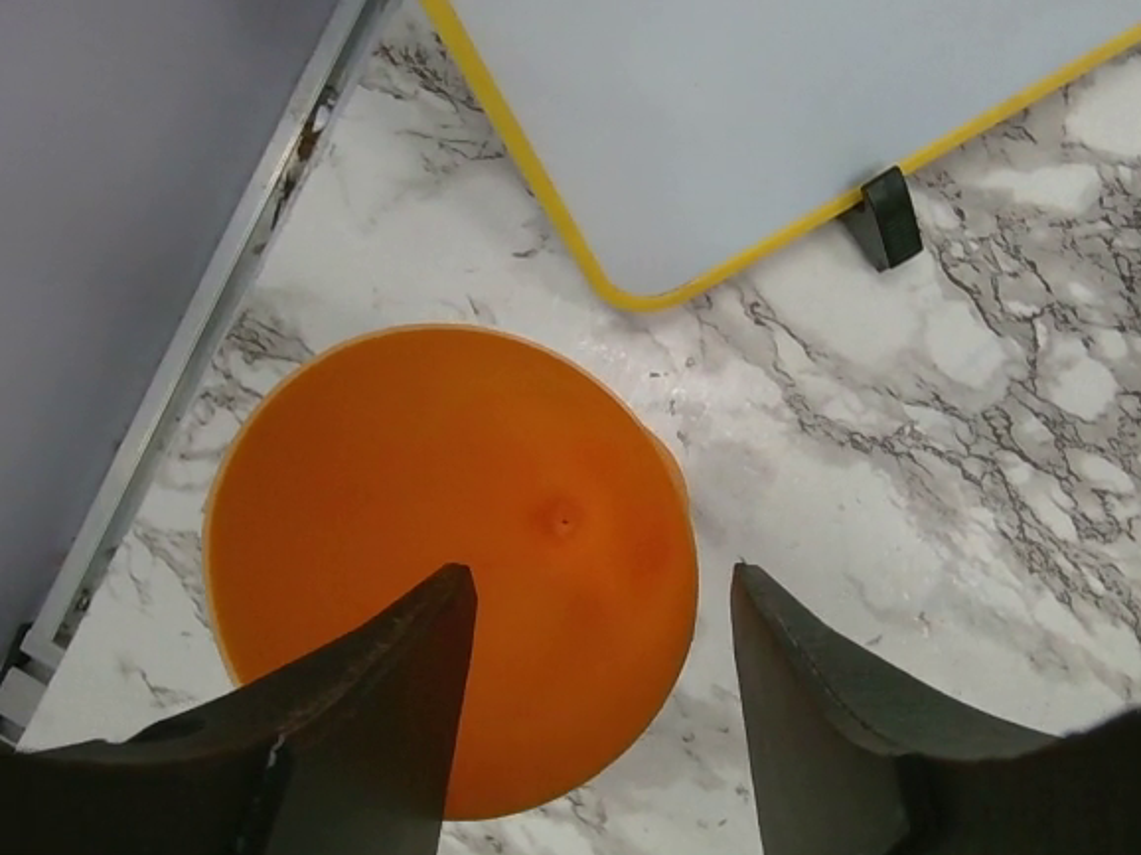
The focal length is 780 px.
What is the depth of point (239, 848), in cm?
6.1
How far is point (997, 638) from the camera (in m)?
0.280
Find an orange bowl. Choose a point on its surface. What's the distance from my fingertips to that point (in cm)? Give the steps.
Where the fingertips would meet: pixel (603, 581), depth ≈ 14.9 cm
Orange bowl: pixel (419, 449), depth ≈ 16.7 cm
Forward = object depth − fingertip depth = 16.7 − 14.9 = 1.8 cm
Right of the fingertips ≈ -4.1 cm
Down from the fingertips ≈ -2.6 cm
Distance = √(forward² + right² + down²) = √(1.8² + (-4.1)² + (-2.6)²) = 5.2 cm
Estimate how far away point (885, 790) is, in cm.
6.1
